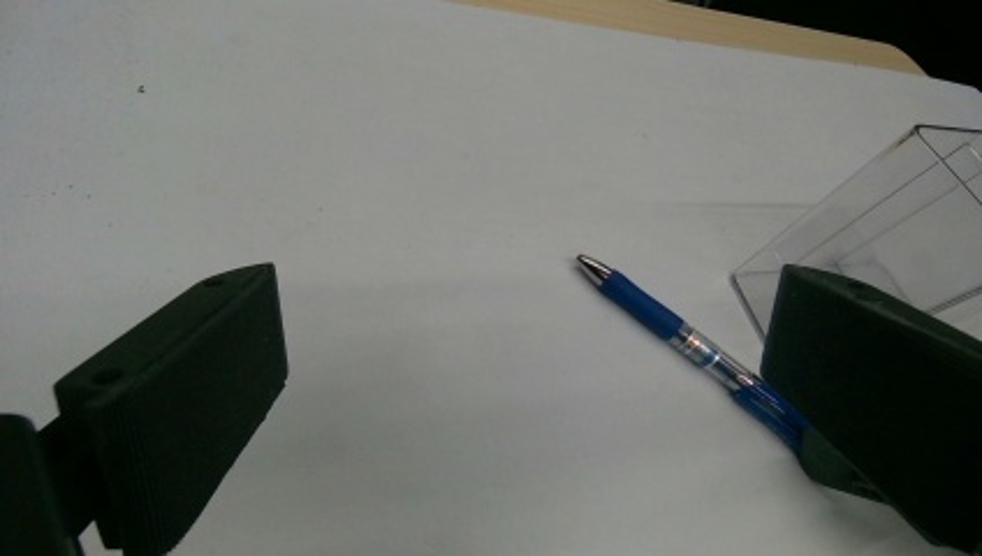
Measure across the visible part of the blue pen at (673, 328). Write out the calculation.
Physical span ≈ 12.1 cm
Edges: (583, 254), (801, 434)
Span in the image = √((801 − 583)² + (434 − 254)²) = 283 px
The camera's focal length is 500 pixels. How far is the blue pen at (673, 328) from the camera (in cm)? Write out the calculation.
Depth = focal length × physical span ÷ span in the image = 500 × 12.1 ÷ 283 = 21.4 cm
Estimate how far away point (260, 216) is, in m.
0.202
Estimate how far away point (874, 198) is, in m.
0.195
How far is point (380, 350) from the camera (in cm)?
18.7
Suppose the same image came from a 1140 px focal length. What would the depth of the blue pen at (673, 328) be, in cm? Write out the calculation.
Depth = focal length × physical span ÷ span in the image = 1140 × 12.1 ÷ 283 = 48.7 cm
